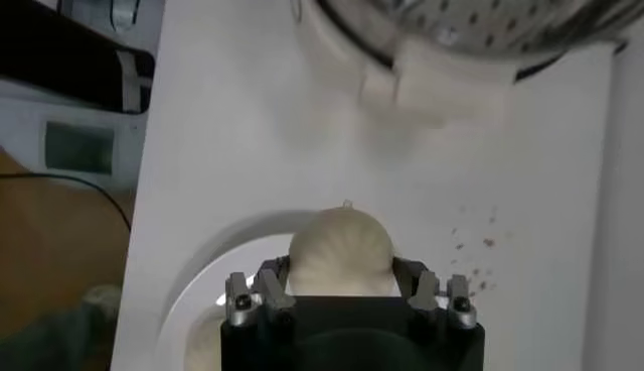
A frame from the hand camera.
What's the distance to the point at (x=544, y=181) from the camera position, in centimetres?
44.1 centimetres, roughly.
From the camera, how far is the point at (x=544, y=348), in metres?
The point at (x=544, y=348) sits about 0.440 metres away.
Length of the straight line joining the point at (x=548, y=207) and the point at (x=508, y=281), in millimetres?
115 millimetres or so.
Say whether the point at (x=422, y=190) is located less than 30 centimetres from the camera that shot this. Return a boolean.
False
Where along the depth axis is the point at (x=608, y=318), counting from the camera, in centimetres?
The camera is 43.4 centimetres from the point at (x=608, y=318).
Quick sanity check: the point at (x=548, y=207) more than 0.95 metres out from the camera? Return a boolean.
False
